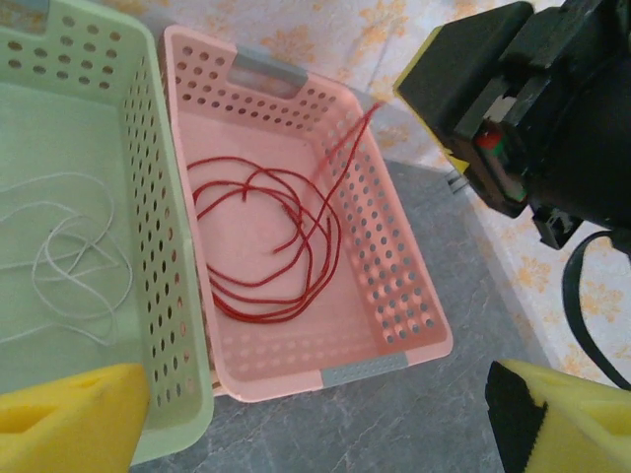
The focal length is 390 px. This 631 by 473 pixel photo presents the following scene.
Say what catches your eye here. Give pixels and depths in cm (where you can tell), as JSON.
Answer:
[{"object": "pink basket", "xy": [375, 367], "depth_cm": 25.9}, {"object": "white cable", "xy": [78, 286]}, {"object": "green basket", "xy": [169, 246], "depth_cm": 23.7}, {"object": "red cable", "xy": [250, 313]}]

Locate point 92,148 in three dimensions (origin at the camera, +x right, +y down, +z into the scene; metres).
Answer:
(-0.174, -0.071, 0.307)

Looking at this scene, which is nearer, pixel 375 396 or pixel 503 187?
pixel 503 187

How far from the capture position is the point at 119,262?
27.7 cm

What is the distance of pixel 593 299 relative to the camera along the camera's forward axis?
0.54 meters

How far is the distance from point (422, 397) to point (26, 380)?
331 millimetres

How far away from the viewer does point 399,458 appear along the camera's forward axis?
13.26 inches

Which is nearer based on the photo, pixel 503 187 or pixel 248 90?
pixel 503 187

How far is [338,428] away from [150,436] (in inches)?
7.44

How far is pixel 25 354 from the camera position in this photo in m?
0.22

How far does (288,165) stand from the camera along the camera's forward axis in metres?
0.43

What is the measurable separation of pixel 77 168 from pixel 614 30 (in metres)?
0.32

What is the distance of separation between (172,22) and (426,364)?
40.3 centimetres

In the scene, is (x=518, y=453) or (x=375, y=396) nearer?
(x=518, y=453)

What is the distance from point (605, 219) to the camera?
0.13 metres

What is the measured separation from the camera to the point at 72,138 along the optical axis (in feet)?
0.99

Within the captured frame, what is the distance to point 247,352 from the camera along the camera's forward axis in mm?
301

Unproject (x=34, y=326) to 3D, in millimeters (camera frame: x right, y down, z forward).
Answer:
(-166, 53, 230)
